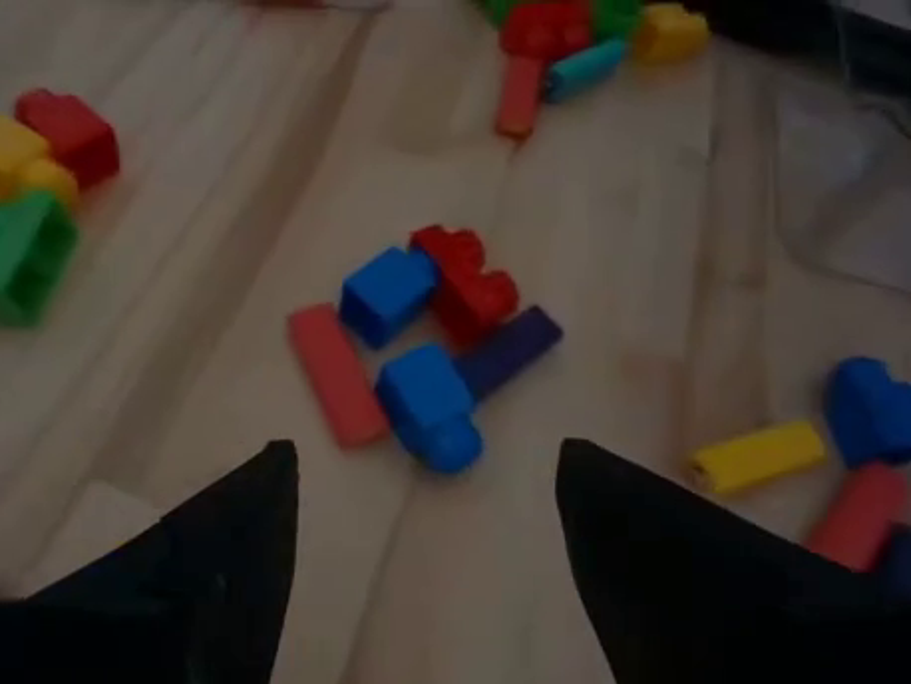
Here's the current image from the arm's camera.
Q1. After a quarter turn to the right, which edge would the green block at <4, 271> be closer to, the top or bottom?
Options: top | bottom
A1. top

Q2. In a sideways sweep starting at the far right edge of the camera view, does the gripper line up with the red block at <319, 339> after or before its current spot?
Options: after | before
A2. after

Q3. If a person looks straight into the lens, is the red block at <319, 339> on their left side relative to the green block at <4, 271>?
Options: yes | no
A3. yes

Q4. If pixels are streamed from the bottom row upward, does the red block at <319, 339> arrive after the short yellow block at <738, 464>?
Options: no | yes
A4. yes

